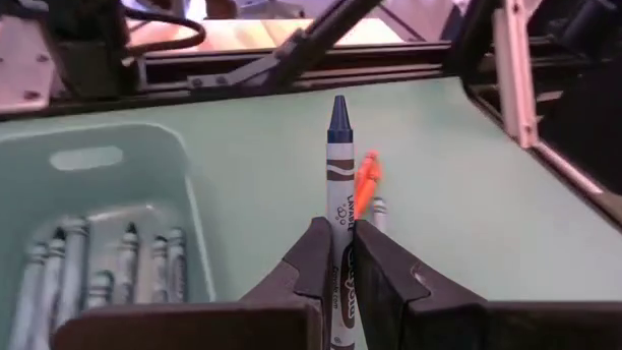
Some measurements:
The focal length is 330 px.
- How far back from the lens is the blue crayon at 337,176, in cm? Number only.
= 9.1
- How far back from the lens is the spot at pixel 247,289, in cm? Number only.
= 18.7
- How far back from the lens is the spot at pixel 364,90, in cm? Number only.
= 35.7
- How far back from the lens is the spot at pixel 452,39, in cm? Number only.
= 38.2
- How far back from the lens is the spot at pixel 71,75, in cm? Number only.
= 23.7
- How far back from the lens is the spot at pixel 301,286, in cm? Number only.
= 6.3
